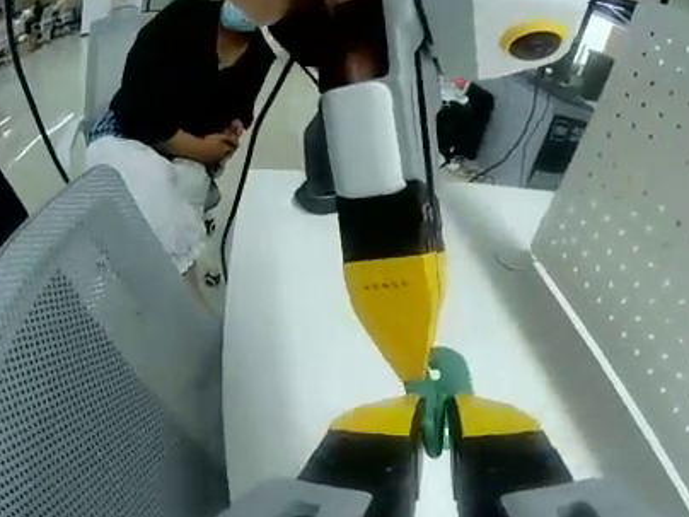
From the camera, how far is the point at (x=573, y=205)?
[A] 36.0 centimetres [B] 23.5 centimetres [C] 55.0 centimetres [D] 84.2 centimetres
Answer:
[A] 36.0 centimetres
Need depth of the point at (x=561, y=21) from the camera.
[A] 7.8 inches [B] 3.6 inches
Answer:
[B] 3.6 inches
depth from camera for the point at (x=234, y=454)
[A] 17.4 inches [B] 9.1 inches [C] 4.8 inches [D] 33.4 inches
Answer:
[B] 9.1 inches
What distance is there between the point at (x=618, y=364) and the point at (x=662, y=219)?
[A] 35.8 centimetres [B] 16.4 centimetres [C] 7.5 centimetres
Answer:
[B] 16.4 centimetres
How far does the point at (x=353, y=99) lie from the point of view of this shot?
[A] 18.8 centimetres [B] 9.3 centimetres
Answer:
[B] 9.3 centimetres
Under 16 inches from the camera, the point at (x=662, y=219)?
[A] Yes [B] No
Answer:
[A] Yes
